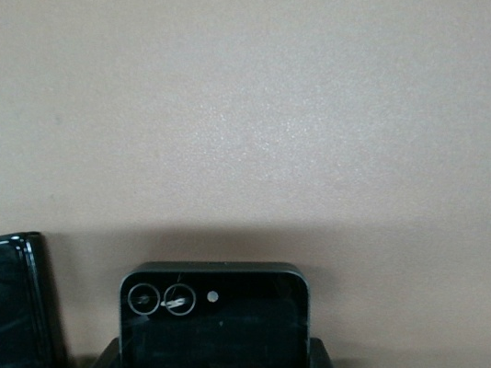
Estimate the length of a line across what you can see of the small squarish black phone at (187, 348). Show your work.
Actual size ≈ 6.9 cm
Edge pixels: (120, 348), (308, 348)
Apparent size = 308 - 120 = 188 px
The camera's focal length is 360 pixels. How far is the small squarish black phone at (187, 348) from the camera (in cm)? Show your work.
Depth = focal length × actual size / apparent size = 360 × 6.9 / 188 = 13.2 cm
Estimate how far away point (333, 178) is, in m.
0.14
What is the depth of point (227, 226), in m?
0.14
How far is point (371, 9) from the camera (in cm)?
13.4
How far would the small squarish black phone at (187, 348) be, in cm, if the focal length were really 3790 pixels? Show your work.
Depth = focal length × actual size / apparent size = 3790 × 6.9 / 188 = 139.1 cm
